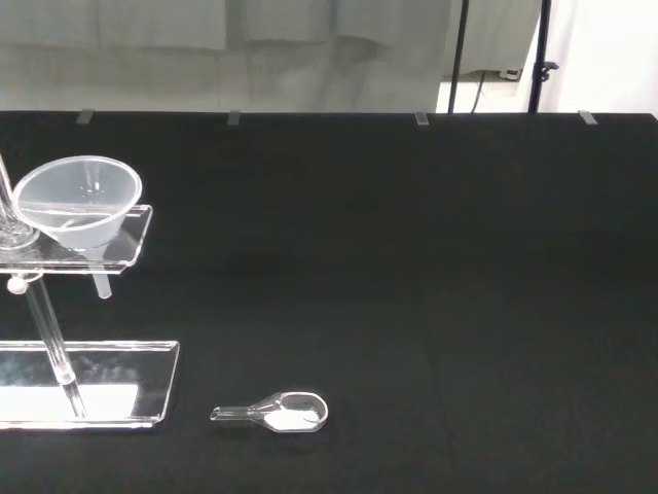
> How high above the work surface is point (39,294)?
Its height is 11.9 cm.
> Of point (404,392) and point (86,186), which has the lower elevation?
It's point (404,392).
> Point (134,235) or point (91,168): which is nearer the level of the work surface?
Point (134,235) is lower.
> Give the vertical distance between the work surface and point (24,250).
Its height is 18.5 cm.
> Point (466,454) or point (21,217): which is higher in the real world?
It's point (21,217).
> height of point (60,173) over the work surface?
It's 21.7 cm up.
